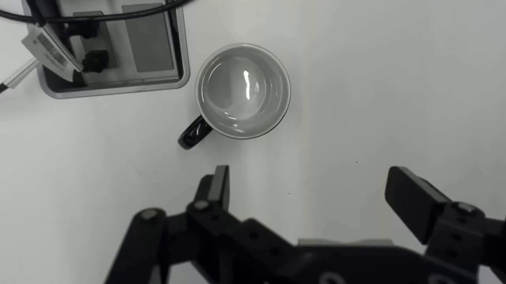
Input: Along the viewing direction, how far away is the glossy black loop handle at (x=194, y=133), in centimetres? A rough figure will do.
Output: I'd say 26 cm.
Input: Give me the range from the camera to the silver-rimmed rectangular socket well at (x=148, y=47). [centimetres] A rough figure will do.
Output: Roughly 33 cm.
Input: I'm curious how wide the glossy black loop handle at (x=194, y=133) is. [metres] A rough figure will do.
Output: I'd put it at 0.02 m.
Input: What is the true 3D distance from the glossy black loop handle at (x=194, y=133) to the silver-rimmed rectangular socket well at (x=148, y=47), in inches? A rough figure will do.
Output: It's about 5 in.
